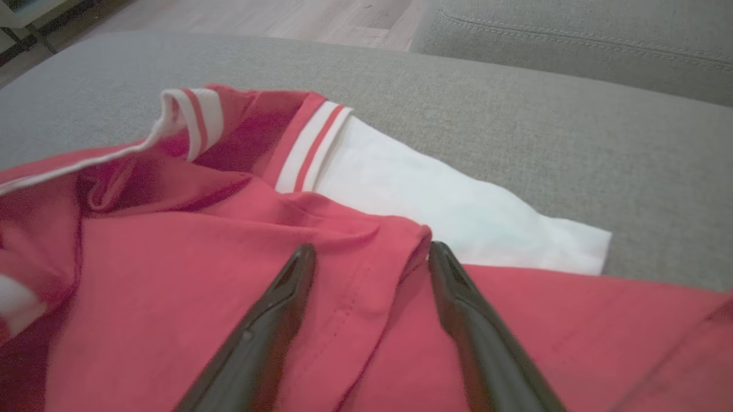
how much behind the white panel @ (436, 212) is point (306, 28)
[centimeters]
Something like 89.4 cm.
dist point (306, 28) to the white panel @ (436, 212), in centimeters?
approx 117.4 cm
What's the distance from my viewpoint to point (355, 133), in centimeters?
Around 14.1 cm.
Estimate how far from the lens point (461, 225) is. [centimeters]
Looks like 11.0 cm.
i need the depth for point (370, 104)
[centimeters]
Roughly 16.7 cm from the viewpoint.
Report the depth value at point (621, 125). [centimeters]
About 14.3 cm from the camera.
